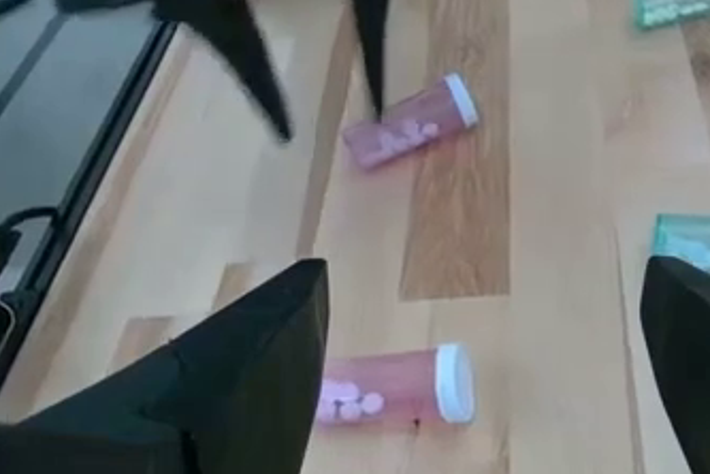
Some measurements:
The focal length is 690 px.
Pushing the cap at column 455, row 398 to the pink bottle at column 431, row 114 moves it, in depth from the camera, farther
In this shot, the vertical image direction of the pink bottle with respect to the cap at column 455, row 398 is up.
